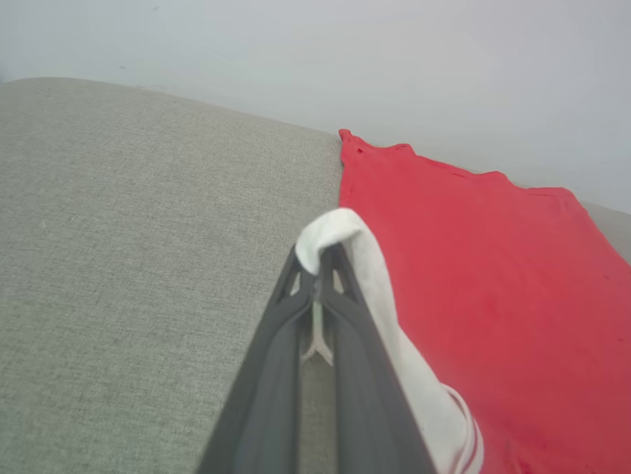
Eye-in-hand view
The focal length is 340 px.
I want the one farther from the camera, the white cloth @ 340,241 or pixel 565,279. Pixel 565,279
